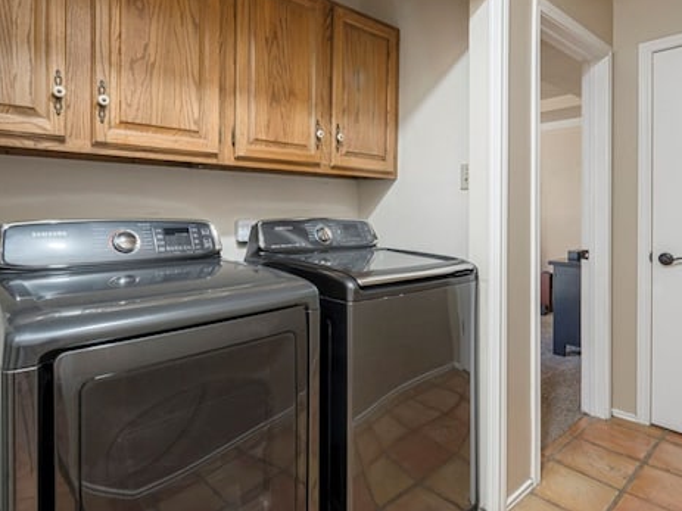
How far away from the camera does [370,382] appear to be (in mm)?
1400

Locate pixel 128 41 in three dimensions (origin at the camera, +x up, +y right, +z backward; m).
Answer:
(0.68, -0.67, -1.40)

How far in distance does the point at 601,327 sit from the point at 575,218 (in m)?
3.34

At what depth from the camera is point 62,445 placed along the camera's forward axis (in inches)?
34.2

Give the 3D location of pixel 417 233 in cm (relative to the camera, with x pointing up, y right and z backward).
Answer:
(11, 39, -223)

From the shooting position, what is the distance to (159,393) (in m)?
0.97

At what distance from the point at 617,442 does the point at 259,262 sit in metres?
2.09

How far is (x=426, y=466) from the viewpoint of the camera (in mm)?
1583

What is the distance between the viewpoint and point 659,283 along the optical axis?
95.8 inches

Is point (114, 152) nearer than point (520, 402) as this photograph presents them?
Yes

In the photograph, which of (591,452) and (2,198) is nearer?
(2,198)

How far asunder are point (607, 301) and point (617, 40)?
4.94 ft

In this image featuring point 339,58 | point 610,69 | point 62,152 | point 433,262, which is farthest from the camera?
point 610,69

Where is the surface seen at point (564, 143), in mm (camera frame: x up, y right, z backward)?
(1436, 2867, -5566)

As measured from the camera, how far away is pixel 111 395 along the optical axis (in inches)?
35.9

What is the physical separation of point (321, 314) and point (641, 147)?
215 centimetres

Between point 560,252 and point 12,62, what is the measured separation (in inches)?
230

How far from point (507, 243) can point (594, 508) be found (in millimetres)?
1139

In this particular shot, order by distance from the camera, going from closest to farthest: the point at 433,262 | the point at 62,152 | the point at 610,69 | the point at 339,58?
1. the point at 62,152
2. the point at 433,262
3. the point at 339,58
4. the point at 610,69

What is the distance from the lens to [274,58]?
176cm

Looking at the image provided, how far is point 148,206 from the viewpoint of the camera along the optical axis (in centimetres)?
175

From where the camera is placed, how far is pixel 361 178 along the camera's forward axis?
2.45m

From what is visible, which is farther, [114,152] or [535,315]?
[535,315]
